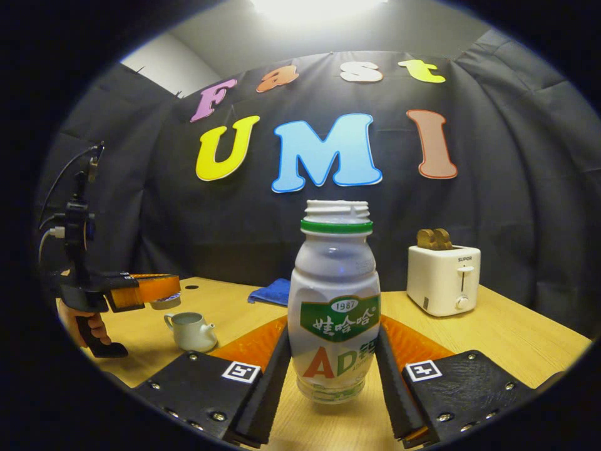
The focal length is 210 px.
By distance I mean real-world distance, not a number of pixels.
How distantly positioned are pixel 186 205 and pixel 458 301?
1011 mm

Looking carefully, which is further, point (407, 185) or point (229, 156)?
point (229, 156)

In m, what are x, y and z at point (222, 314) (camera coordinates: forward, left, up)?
(0.430, 0.205, -0.248)

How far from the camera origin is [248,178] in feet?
2.256

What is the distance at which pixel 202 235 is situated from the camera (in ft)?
2.483

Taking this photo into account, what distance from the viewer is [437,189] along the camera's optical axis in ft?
1.674

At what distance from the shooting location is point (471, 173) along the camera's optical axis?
1.539ft

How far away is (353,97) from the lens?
60.3 cm

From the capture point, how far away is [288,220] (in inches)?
25.31

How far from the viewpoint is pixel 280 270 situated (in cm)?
66.9

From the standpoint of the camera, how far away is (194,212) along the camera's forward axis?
771 millimetres

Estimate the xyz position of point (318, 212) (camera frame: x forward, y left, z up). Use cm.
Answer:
(9.6, -0.9, 0.7)

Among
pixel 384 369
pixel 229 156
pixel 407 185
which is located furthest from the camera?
pixel 229 156

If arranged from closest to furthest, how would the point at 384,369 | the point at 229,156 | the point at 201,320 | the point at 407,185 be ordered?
the point at 384,369, the point at 201,320, the point at 407,185, the point at 229,156

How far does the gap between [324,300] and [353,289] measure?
0.015 metres

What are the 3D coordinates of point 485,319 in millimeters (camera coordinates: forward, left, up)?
(235, -378, -228)

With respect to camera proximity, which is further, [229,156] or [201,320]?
[229,156]

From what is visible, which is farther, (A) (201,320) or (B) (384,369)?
(A) (201,320)

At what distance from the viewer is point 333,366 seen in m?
0.089

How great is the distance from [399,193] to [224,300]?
64.1 centimetres

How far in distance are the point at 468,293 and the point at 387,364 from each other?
14.78 inches

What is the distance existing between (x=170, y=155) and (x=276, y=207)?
767mm

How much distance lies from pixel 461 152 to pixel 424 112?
0.220 metres
